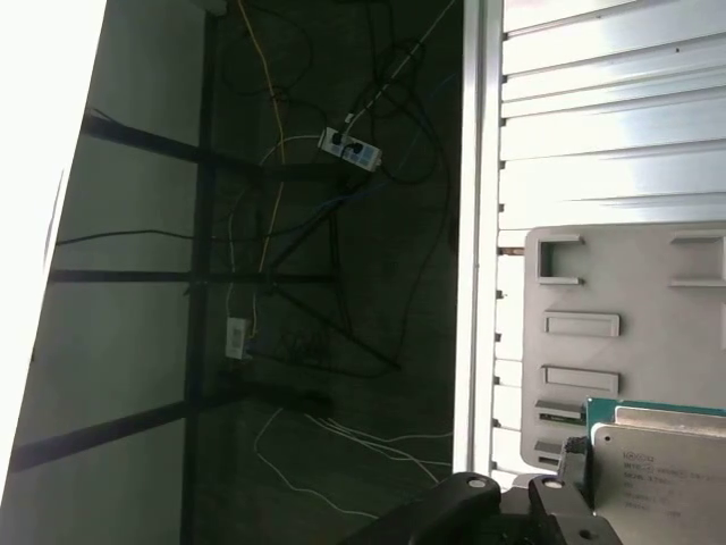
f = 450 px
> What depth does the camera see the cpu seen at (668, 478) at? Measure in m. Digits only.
0.12
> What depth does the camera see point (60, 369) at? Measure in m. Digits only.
1.20
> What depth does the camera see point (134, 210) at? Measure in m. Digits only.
1.39
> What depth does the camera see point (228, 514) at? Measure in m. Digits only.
1.43
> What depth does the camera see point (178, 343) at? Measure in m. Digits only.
1.54
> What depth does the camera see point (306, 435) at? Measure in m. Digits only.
1.28
